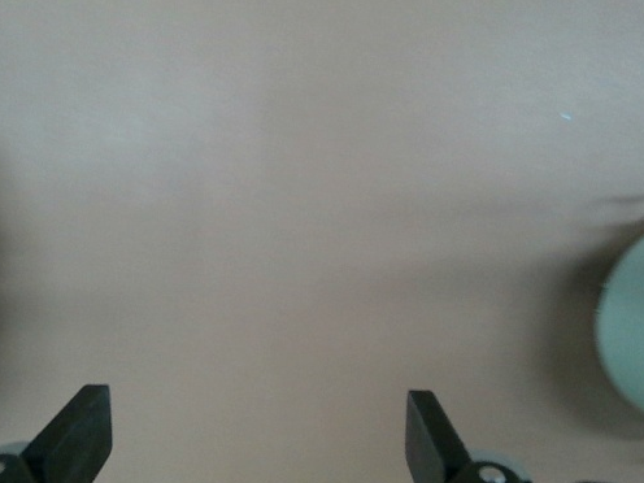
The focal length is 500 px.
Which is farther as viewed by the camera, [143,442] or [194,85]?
[143,442]

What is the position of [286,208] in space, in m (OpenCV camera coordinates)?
(-0.041, -0.037, 0.564)

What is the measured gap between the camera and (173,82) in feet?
1.765

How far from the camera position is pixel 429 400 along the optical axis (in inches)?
6.61

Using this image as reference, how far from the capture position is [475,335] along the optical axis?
0.598 meters

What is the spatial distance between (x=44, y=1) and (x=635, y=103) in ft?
2.140

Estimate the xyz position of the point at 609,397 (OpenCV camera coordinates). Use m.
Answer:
(0.337, 0.184, 0.615)

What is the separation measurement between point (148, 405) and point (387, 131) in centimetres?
42.8

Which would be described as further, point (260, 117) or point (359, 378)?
point (359, 378)

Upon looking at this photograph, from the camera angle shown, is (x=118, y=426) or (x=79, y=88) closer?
(x=79, y=88)

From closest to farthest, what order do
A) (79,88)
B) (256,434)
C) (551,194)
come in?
(79,88)
(551,194)
(256,434)

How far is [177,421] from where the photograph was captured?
0.605 m

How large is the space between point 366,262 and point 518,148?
0.686 feet

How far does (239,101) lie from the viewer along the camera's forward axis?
1.785ft

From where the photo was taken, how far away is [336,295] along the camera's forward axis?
22.93 inches

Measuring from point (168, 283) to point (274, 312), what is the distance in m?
0.127

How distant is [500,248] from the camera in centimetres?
58.2

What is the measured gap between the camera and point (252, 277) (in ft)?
1.891

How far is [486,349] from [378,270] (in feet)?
0.520

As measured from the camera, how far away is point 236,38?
53.3 centimetres

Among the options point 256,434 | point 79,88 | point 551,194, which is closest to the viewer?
point 79,88

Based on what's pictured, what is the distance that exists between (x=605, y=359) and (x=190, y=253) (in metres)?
0.474

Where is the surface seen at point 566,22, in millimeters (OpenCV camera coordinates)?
(261, -234, 543)
